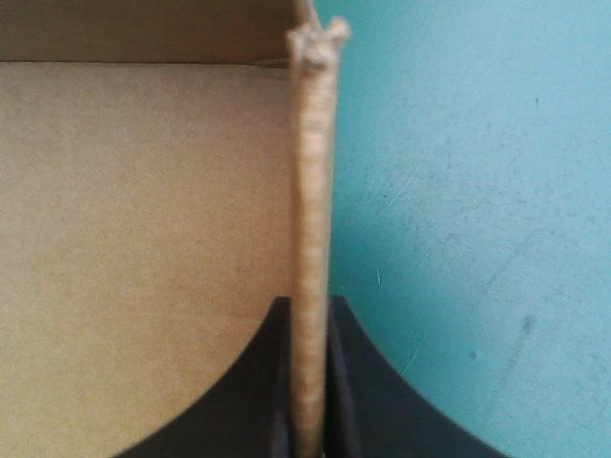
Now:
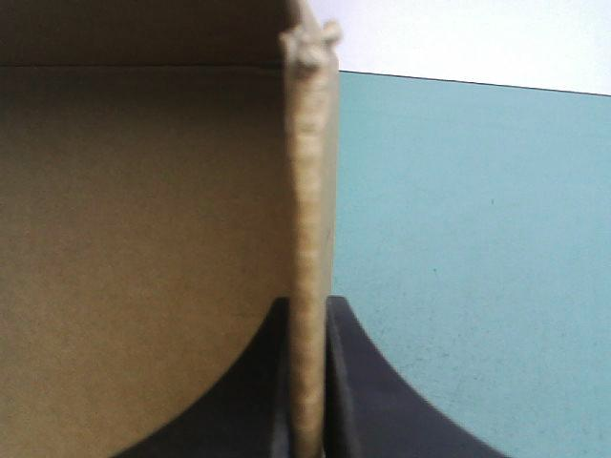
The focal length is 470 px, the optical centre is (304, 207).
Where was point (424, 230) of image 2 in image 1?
[533, 45]
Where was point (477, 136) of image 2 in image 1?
out of view
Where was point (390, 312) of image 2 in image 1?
[462, 145]
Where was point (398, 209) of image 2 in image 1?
[504, 14]
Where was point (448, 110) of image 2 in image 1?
out of view
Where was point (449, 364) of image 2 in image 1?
[522, 213]
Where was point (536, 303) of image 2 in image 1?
out of view
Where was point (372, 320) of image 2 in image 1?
[438, 151]
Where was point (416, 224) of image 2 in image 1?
[524, 36]
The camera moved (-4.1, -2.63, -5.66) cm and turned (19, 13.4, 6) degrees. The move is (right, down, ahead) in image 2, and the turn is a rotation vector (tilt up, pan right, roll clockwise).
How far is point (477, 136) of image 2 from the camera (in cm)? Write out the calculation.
Match in image 1: out of view, so can't triangulate
Depth by eye ≈ 46.8 cm
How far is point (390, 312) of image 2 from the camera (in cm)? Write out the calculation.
Match in image 1: (462, 145)
Lens distortion: small
With the camera's turn undone = (462, 145) rotated by (-19, -13.4, -6) degrees = (348, 292)
Parallax in x = 348 − 390 = -42 px
Pixels from centre = 348 − 304 = 44 px
Depth = (focal length × move right − pixels from centre × move ahead) ÷ parallax = (470 × (-4.1) − 44 × (-5.66)) ÷ (-42) = (-1927 − (-249.04)) ÷ (-42) = -1677.96 ÷ (-42) = 40.0 cm
